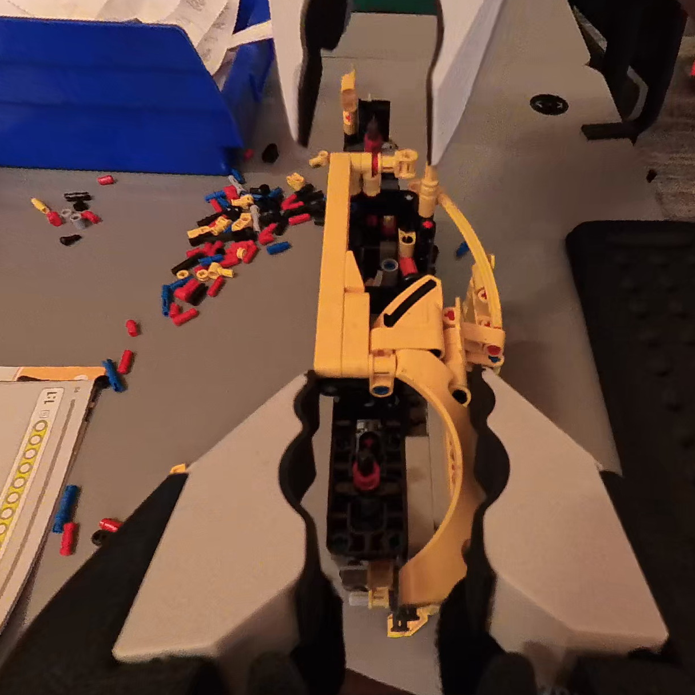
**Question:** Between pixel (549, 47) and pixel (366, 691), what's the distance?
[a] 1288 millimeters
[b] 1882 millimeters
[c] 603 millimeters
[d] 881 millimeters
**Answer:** [c]

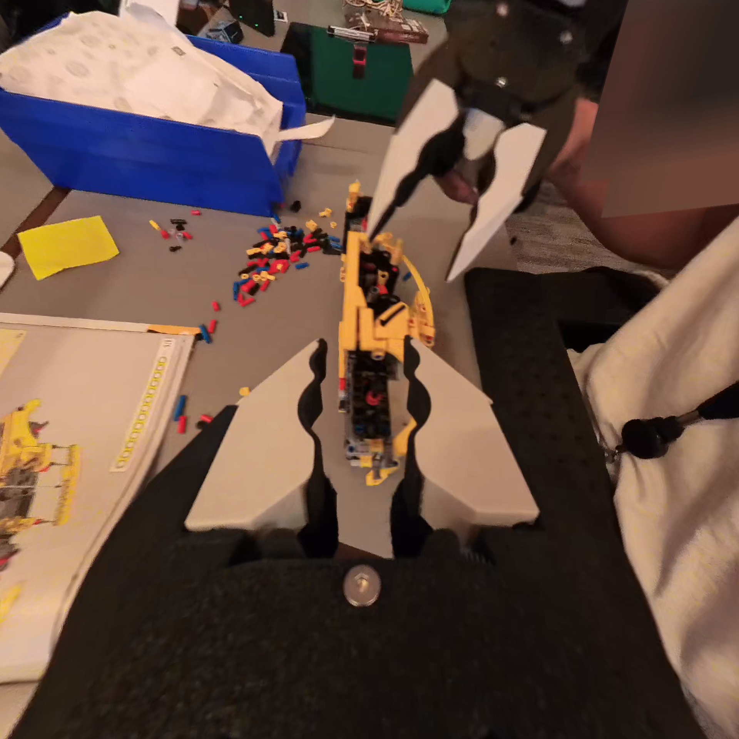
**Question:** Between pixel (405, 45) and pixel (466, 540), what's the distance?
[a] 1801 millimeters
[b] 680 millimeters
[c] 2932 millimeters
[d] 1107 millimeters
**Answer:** [d]

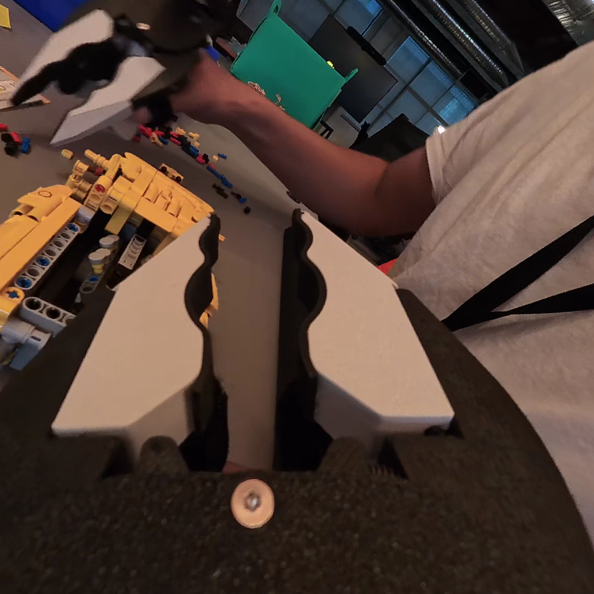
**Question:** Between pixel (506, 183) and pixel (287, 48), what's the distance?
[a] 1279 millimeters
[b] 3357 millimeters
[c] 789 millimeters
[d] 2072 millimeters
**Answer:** [a]

